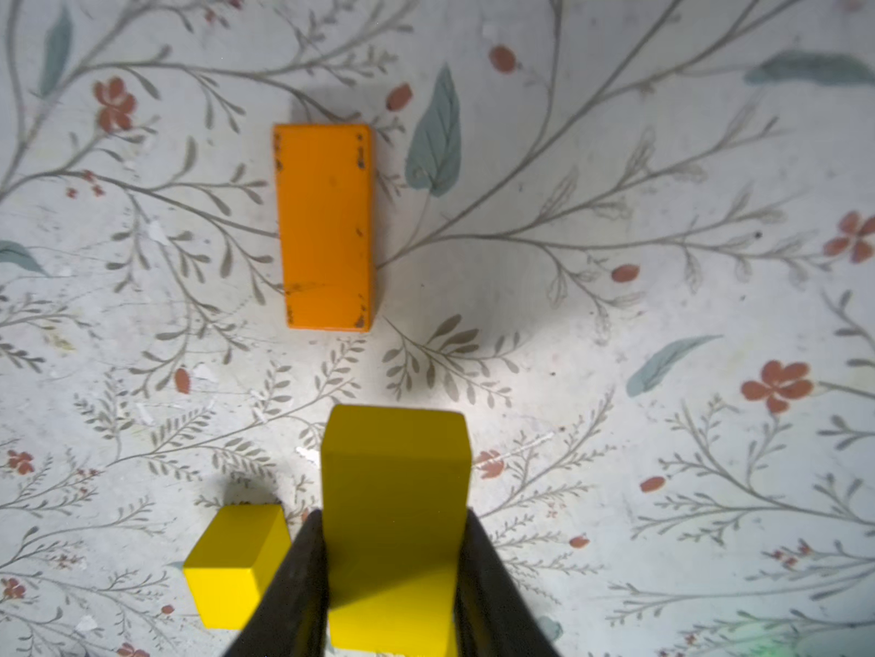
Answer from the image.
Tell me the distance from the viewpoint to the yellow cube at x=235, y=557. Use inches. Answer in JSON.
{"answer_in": 5.6}
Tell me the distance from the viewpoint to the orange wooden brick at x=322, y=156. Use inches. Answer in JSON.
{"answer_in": 4.1}
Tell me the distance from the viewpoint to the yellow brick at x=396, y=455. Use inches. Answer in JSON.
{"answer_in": 2.8}
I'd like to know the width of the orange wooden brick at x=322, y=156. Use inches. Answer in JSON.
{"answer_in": 1.1}
